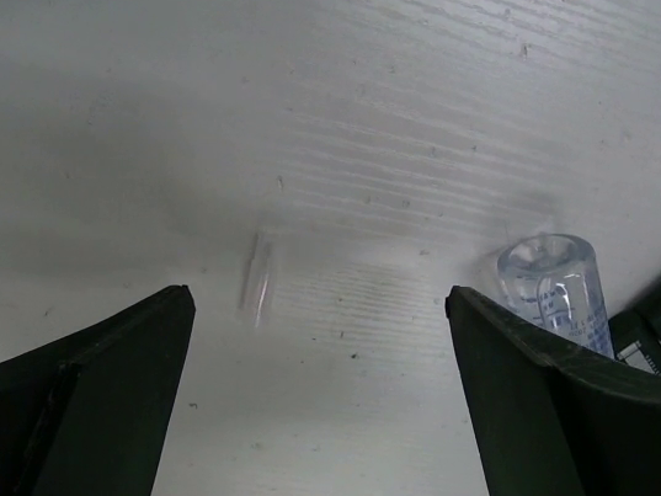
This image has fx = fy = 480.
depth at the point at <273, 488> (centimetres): 20.3
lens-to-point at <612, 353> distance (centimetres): 16.6
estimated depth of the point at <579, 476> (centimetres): 7.1
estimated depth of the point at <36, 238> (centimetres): 15.7
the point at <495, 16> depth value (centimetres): 14.6
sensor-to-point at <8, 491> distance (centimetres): 7.0
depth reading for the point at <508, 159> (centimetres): 16.3
